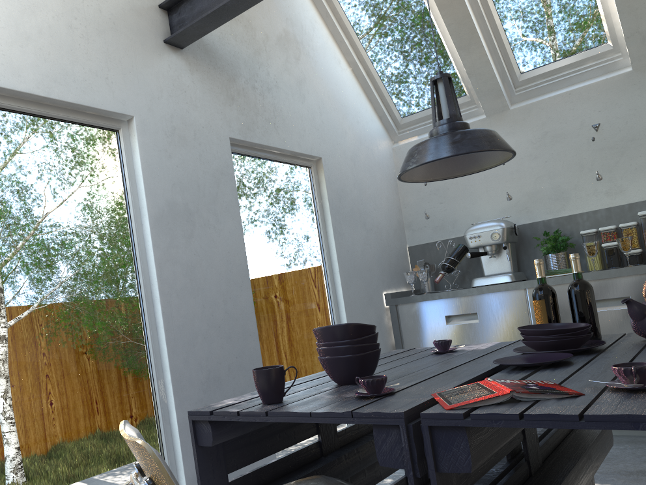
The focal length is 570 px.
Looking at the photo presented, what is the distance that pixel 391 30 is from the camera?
183 inches

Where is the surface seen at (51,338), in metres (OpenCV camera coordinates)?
(-1.15, 0.40, 2.29)

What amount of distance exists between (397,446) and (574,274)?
1308 millimetres

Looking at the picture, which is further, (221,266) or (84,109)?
(221,266)

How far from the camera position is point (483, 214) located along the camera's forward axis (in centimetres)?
476

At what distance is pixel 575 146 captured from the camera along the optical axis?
441 centimetres

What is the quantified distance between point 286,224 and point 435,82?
1702 millimetres

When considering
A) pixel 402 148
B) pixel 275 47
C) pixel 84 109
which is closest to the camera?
pixel 84 109

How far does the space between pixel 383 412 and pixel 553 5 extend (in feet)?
12.3

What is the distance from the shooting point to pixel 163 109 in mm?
2983

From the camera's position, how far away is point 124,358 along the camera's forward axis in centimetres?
257

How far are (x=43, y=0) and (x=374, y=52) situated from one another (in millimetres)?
2859

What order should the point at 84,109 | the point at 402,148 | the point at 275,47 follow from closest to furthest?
the point at 84,109 → the point at 275,47 → the point at 402,148

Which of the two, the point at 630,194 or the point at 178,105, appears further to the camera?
the point at 630,194

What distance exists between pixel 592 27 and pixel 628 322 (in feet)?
6.65

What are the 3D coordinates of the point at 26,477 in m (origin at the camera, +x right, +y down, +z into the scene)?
(-1.18, 0.93, 2.07)

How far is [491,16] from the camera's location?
14.3ft

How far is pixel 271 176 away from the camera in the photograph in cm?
378

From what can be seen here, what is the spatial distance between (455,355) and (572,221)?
95.1 inches

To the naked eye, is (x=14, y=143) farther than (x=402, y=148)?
No

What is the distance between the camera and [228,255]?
3.18 m

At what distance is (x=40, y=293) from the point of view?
2285mm

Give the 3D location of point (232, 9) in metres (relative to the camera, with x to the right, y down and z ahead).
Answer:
(-0.44, -1.15, 2.90)
